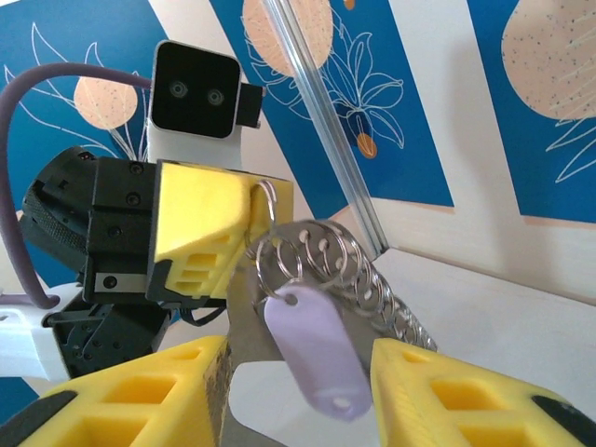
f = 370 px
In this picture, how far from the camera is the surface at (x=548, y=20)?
396 millimetres

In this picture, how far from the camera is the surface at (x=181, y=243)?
116 millimetres

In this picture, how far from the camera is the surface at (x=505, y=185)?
554 millimetres

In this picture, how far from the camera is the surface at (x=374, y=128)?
738 millimetres

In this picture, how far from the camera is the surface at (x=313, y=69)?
785 millimetres

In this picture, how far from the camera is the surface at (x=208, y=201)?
114 millimetres

